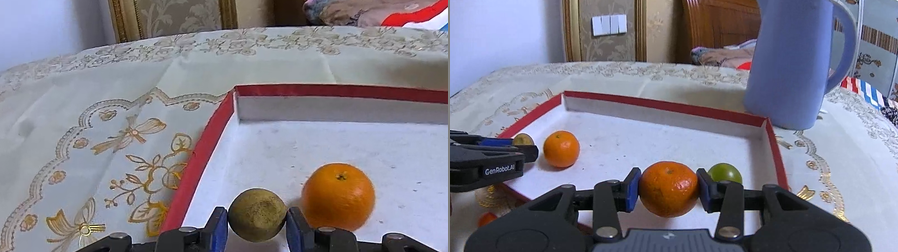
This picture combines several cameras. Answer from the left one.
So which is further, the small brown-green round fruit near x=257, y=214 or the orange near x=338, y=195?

That's the orange.

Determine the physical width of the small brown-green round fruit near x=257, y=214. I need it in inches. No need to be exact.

Roughly 1 inch.

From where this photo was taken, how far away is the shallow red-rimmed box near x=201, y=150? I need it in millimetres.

Maybe 203 millimetres.

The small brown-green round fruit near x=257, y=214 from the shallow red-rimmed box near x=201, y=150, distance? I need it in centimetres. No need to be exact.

Estimated: 8 centimetres.

